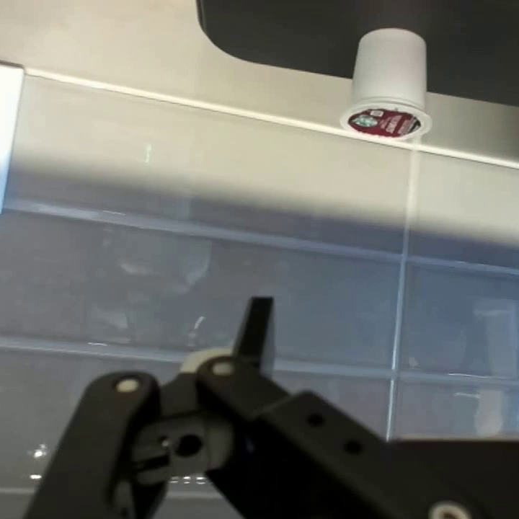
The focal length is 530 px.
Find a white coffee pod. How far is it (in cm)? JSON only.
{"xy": [389, 80], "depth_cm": 27.4}
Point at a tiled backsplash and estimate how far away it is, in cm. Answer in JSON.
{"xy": [138, 288], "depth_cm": 42.2}
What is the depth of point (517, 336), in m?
0.50
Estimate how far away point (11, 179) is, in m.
0.40
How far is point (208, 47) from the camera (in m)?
0.45
